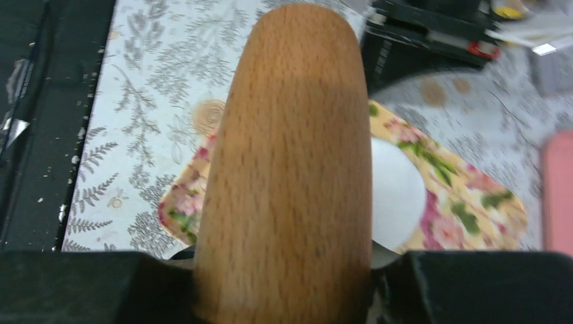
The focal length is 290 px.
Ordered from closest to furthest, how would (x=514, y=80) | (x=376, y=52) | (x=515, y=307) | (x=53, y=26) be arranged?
(x=515, y=307) < (x=376, y=52) < (x=53, y=26) < (x=514, y=80)

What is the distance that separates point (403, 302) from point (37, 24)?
1.302 feet

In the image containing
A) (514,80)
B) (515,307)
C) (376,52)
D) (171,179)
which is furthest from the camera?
(514,80)

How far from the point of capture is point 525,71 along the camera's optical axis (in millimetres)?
343

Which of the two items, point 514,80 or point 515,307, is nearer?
point 515,307

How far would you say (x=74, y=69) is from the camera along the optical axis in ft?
0.935

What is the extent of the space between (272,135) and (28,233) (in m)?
0.299

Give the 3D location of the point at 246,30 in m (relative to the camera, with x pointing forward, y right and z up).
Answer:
(0.316, -0.046, 0.146)

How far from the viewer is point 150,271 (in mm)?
37

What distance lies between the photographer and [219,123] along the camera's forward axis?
28.8 cm

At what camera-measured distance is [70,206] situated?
10.09 inches

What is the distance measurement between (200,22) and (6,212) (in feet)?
0.826

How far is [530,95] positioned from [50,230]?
513mm

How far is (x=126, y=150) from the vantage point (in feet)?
0.895

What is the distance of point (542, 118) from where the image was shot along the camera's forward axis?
0.330 meters

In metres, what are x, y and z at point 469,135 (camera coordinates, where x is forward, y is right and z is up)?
(0.315, 0.196, 0.033)

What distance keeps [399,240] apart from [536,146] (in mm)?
200

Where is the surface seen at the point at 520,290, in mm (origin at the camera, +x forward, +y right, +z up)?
(32, 25, -14)

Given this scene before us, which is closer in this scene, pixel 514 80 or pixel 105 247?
pixel 105 247

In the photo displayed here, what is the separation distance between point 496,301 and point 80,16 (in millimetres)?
394

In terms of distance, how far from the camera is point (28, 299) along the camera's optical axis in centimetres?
3.2

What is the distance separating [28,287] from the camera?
3.2 centimetres

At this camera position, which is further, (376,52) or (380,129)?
(380,129)
